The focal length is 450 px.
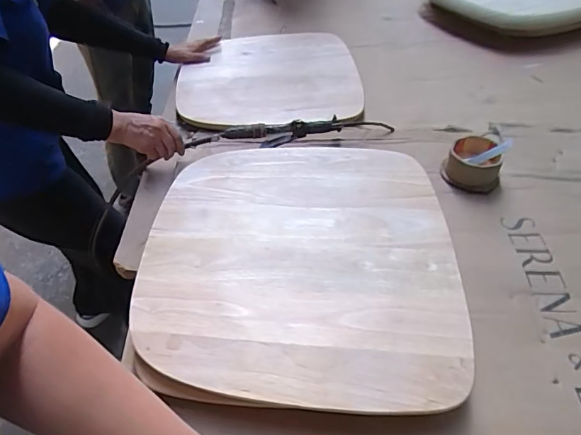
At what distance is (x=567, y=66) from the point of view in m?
1.080

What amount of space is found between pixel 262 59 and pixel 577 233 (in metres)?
0.777

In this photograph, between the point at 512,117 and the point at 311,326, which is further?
the point at 512,117

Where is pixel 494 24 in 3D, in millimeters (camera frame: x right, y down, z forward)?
(490, -473, 1159)

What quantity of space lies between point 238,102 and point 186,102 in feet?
0.413

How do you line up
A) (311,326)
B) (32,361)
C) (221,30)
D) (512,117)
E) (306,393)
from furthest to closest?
(221,30) → (512,117) → (311,326) → (306,393) → (32,361)

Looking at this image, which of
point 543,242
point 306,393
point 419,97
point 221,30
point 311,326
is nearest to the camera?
point 306,393

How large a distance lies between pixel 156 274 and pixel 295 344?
0.208 meters

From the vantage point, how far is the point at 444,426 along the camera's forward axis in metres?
0.528

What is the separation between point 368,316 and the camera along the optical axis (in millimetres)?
563

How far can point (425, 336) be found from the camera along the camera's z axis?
543 millimetres

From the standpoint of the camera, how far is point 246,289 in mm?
589

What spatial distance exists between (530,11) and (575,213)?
635 mm

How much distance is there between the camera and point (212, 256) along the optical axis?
62.4 cm

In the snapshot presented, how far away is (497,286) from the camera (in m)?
0.660

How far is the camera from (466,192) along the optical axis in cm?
79.0

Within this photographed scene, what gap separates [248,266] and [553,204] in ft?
1.620

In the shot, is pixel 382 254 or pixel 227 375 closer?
pixel 227 375

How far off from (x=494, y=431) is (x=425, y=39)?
95.4 centimetres

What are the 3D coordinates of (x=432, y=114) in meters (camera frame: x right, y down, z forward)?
(0.315, -0.234, 1.062)

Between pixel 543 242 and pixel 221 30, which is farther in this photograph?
pixel 221 30

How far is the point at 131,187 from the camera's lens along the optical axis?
5.560ft

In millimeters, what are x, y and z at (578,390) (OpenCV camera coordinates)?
(322, 195, 563)
